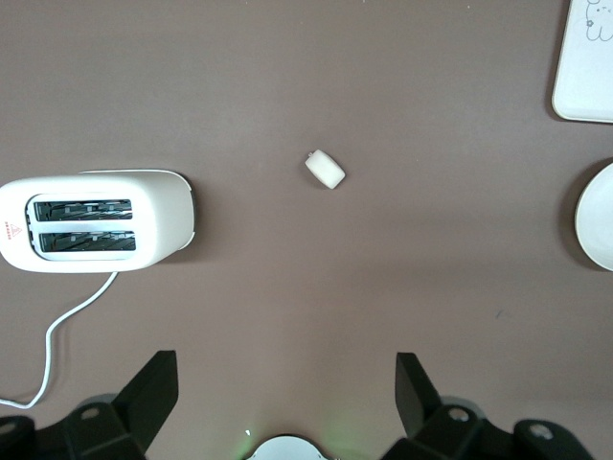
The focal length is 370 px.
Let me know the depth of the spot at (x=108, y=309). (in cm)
66.9
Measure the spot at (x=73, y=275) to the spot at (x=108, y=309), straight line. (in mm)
86
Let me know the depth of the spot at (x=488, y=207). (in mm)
632
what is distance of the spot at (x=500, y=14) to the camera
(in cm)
57.9
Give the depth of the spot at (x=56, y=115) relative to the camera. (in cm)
60.9
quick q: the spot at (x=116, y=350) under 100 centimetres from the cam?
Yes
